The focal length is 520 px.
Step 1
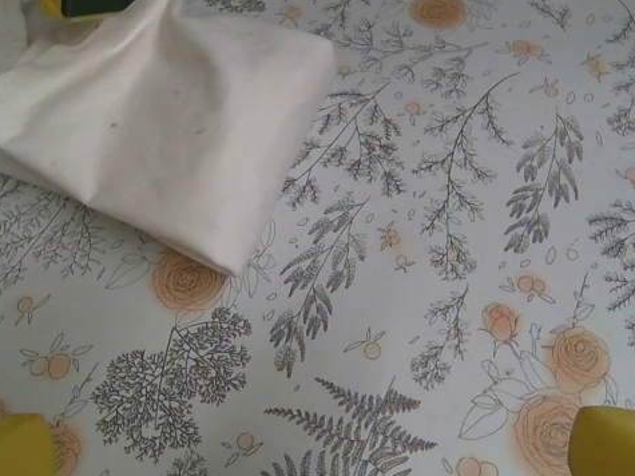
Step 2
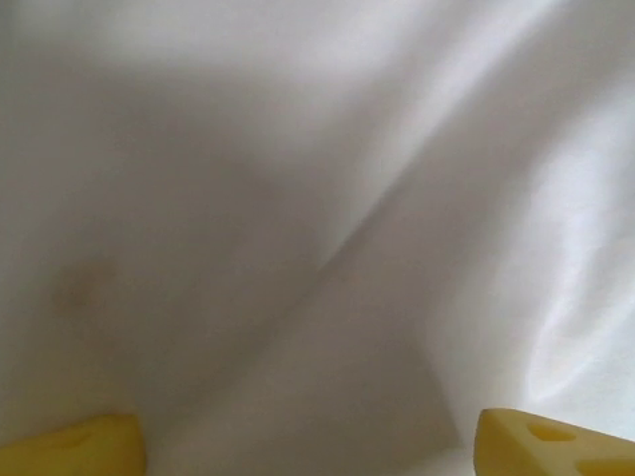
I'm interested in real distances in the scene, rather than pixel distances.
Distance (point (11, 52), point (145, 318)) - 6 cm
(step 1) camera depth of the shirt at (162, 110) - 28 cm
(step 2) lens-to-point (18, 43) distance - 11 cm
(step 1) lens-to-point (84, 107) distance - 28 cm
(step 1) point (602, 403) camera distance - 24 cm
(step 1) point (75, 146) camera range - 28 cm
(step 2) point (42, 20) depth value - 11 cm
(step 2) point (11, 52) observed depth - 11 cm
